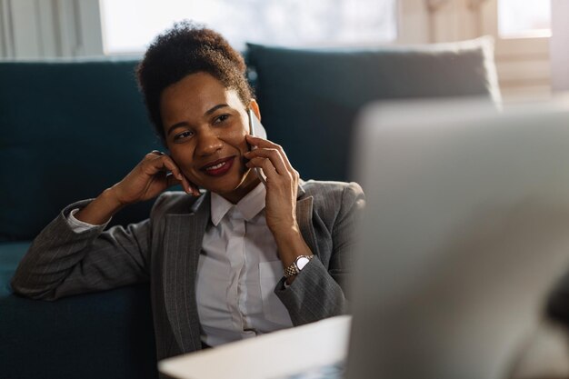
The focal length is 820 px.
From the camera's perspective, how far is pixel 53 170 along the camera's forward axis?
2.16 meters

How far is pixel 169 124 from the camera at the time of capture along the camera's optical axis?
1586 millimetres

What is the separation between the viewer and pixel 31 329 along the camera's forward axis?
1616 mm

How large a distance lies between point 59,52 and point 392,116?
97.7 inches

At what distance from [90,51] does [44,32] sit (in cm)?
16

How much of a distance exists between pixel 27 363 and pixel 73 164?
682 mm

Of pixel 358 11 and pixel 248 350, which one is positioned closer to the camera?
pixel 248 350

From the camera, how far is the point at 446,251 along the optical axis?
0.56 m

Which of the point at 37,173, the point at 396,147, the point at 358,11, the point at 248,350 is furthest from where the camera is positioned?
the point at 358,11

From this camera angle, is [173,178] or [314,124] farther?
[314,124]

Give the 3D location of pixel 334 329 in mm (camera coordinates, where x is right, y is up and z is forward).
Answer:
(51, -144, 847)

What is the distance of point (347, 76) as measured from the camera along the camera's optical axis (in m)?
2.34

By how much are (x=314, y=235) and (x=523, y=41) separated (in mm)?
2084

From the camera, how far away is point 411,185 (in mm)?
529

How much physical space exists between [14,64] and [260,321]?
1.13 metres

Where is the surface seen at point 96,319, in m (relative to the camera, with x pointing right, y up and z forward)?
(-0.38, -0.26, 1.65)

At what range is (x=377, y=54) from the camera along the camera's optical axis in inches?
94.5

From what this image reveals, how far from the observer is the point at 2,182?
2.16 metres

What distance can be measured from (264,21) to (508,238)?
2.53m

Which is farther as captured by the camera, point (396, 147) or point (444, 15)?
point (444, 15)

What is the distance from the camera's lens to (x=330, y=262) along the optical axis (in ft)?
5.13

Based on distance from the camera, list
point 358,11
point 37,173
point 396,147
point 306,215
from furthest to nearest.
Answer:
point 358,11 → point 37,173 → point 306,215 → point 396,147

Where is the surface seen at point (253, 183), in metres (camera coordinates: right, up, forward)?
(-0.06, 0.01, 1.63)
